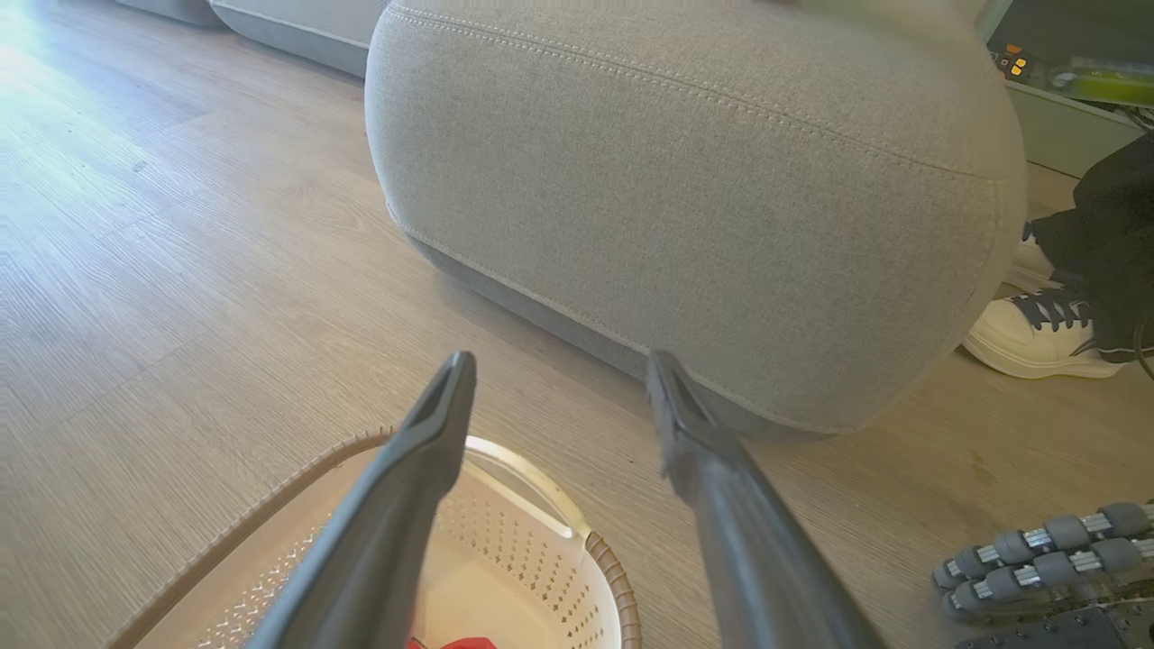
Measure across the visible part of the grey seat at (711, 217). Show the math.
Actual span ≈ 55.7 cm
Endpoints: (392, 217), (1025, 217)
Span in pixels = 1025 − 392 = 633 px
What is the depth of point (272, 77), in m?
1.06
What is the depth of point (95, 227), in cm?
64.8
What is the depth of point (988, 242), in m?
0.26
